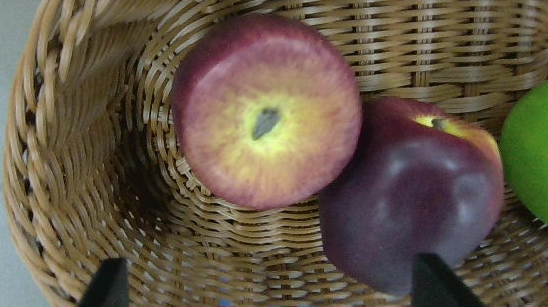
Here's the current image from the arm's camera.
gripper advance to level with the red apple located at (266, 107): 2 cm.
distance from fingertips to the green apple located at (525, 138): 15 cm.
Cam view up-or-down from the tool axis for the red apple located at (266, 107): Up.
